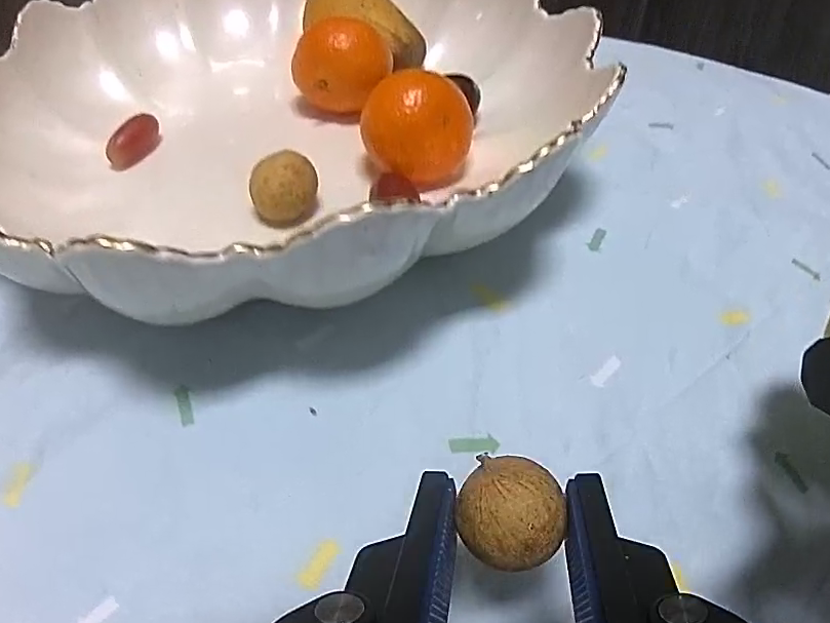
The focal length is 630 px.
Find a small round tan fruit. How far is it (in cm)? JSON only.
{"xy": [508, 512], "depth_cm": 10.8}
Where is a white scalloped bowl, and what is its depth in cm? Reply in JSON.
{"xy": [35, 169], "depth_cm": 20.5}
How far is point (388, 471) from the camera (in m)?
0.17
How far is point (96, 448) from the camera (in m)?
0.16
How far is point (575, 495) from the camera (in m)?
0.11
